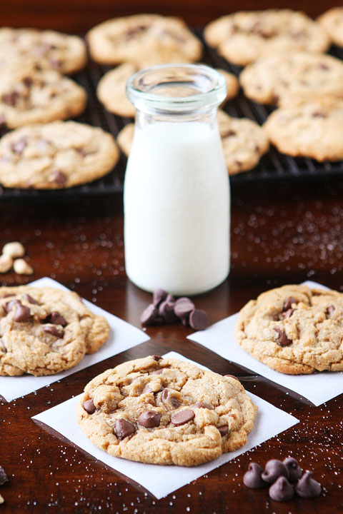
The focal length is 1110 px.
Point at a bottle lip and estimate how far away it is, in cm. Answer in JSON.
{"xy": [176, 78], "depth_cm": 65.7}
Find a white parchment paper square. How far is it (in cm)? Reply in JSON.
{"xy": [156, 472], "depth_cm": 53.5}
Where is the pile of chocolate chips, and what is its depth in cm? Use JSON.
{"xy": [282, 480], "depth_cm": 52.2}
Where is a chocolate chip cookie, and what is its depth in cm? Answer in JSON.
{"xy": [165, 412], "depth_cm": 55.8}
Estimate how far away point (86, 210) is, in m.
0.792
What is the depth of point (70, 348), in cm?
61.0
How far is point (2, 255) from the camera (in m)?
0.732
